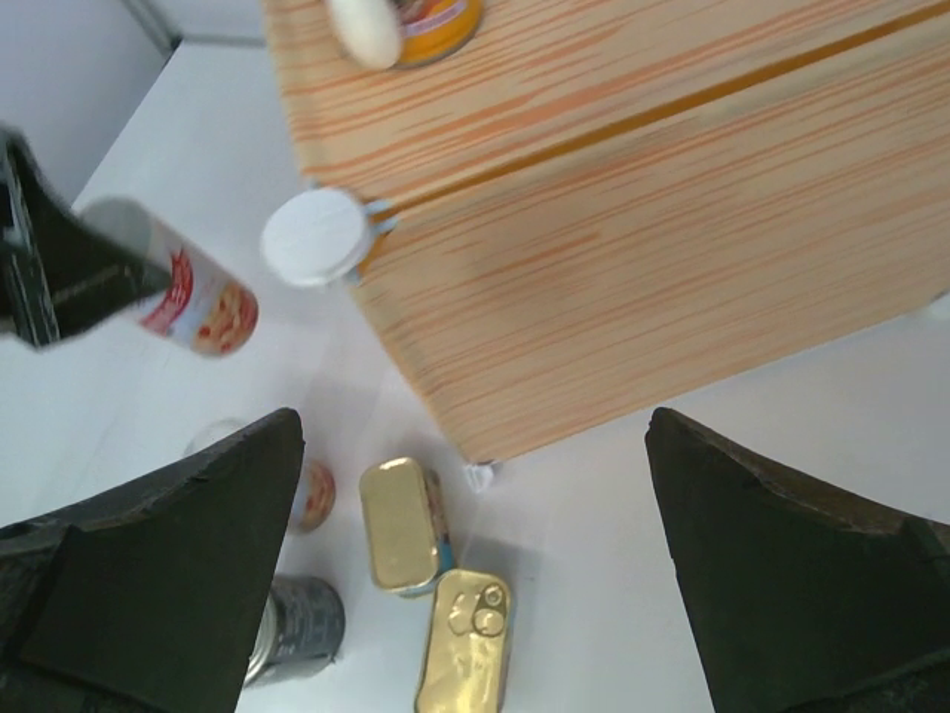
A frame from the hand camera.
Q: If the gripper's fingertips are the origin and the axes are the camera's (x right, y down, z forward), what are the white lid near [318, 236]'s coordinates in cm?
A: (-5.1, -5.6, 3.9)
